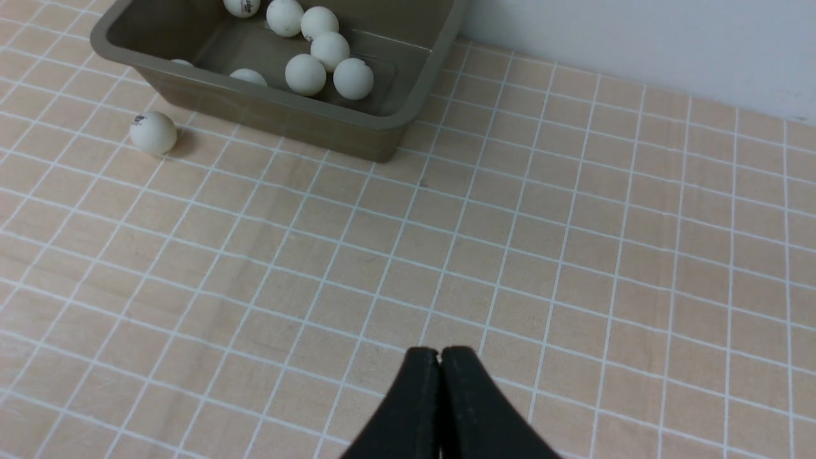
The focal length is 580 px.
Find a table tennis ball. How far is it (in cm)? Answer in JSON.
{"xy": [151, 128], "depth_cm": 52.6}
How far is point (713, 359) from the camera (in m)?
0.463
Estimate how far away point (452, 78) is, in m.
0.616
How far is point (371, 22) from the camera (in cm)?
63.9
